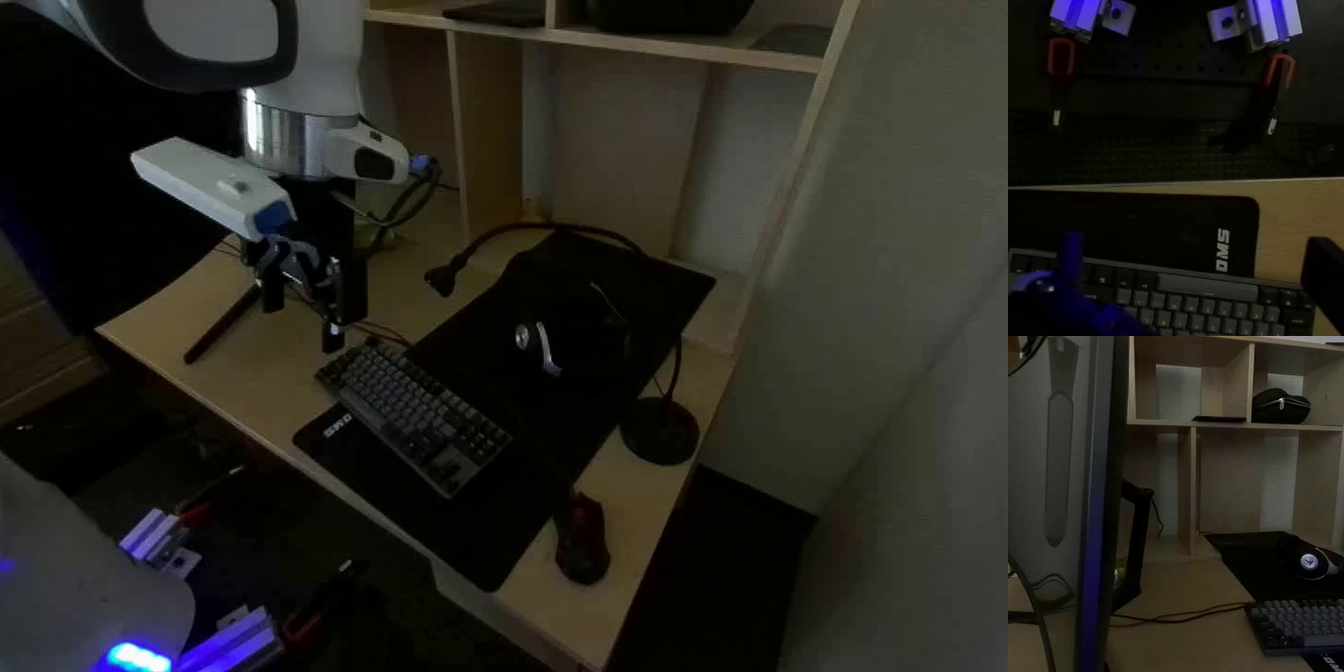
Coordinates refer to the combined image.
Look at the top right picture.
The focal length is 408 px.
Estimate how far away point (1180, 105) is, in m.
0.487
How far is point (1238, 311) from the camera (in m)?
0.458
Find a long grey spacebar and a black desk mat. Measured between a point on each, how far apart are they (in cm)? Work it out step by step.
Long grey spacebar: at (1208, 286), depth ≈ 45.2 cm
Black desk mat: at (1109, 220), depth ≈ 45.6 cm
Gap in the image plane ≈ 13.2 cm
Depth gap = 45.6 − 45.2 = 0.4 cm
Straight-line distance = √(gap in the image plane² + depth gap²) = √(13.2² + 0.4²) = 13.2 cm
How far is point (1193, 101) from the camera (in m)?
0.488
